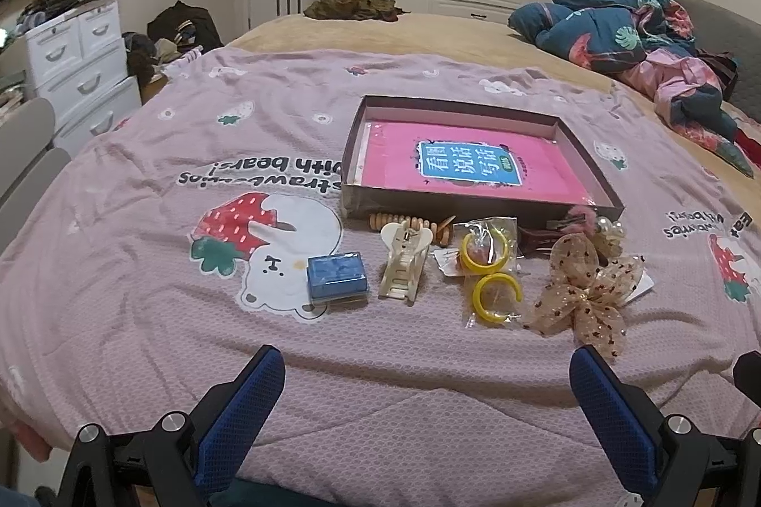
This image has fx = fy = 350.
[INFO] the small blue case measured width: 43 mm.
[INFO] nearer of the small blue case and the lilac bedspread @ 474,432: The lilac bedspread.
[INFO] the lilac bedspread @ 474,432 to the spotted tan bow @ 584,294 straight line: 141 mm.
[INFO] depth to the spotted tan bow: 263 mm.
